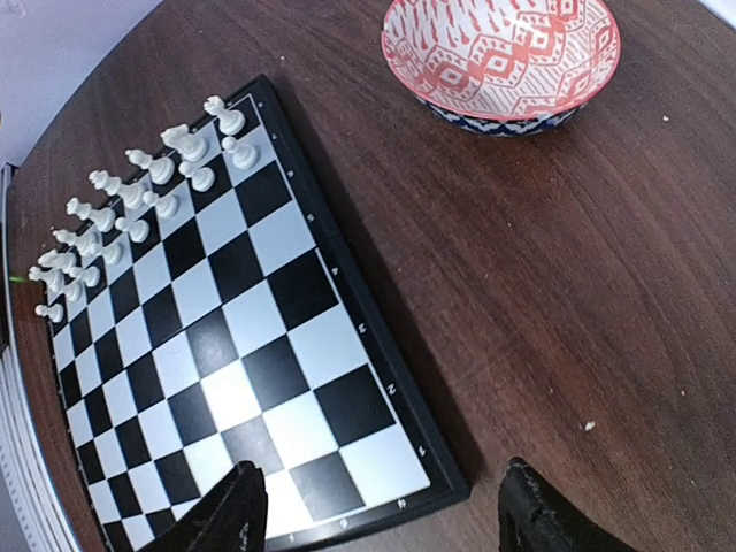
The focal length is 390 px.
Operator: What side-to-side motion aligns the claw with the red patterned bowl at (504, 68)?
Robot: Right: 0.074 m
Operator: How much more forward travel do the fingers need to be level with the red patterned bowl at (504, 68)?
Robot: ~0.167 m
